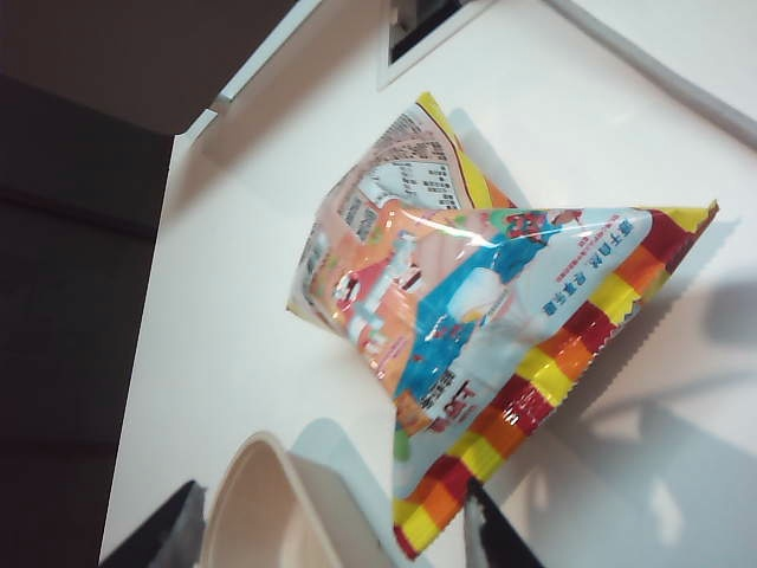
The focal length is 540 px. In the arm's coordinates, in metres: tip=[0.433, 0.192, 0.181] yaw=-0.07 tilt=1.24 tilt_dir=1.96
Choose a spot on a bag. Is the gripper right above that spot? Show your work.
Bag: pixel (473, 320)
Spot straight below the gripper: (697, 525)
Error right in the image ≈ -0.019 m
Error up in the image ≈ 0.054 m
Image right, in the arm's axes = (cos(yaw), sin(yaw)) = (cos(-0.07), sin(-0.07)) = (0.998, -0.070)
Image up, in the arm's axes = (-sin(yaw), cos(yaw)) = (0.070, 0.998)
Move = error right × image right + error up × image up = -0.019 × (0.998, -0.070) + 0.054 × (0.070, 0.998) = (-0.015, 0.055) m
New position = tip + move = (0.433, 0.192) + (-0.015, 0.055) = (0.418, 0.247) m
Length of the move = √((-0.015)² + 0.055²) = 0.057 m
Lined up (within 0.02 m)? 0.057 ≥ 0.02, so no
